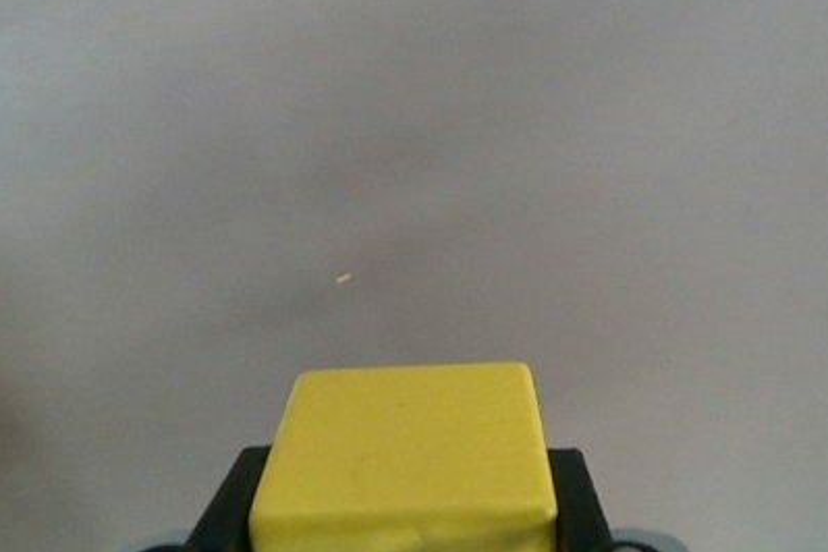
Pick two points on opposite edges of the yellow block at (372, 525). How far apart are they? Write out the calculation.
True size ~ 4.8 cm
Edge pixels: (250, 525), (553, 525)
Apparent size = 553 - 250 = 303 px
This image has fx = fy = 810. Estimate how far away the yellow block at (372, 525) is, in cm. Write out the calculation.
Depth = focal length * true size / apparent size = 810 * 4.8 / 303 = 12.8 cm
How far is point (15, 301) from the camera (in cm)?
54.1
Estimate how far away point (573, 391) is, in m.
0.539
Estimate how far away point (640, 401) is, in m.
0.539
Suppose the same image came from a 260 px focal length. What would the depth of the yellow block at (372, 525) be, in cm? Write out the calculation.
Depth = focal length * true size / apparent size = 260 * 4.8 / 303 = 4.1 cm
